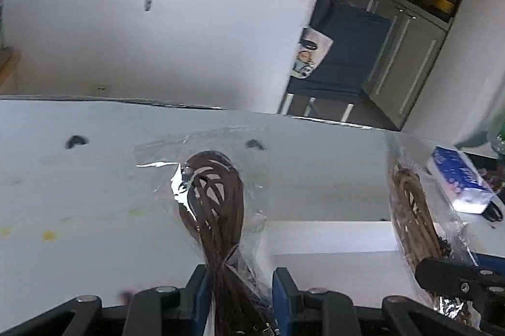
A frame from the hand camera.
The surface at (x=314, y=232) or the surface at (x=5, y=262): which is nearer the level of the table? the surface at (x=5, y=262)
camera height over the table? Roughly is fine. 30 centimetres
